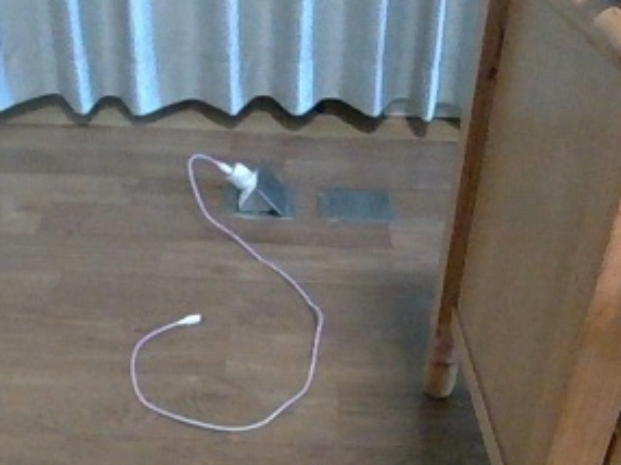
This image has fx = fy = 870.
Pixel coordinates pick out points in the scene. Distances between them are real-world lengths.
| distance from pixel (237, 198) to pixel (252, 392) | 0.53 metres |
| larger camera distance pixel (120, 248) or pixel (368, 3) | pixel (368, 3) |
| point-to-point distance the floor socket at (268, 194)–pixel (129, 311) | 0.41 metres |
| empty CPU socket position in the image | can't see any empty CPU socket |
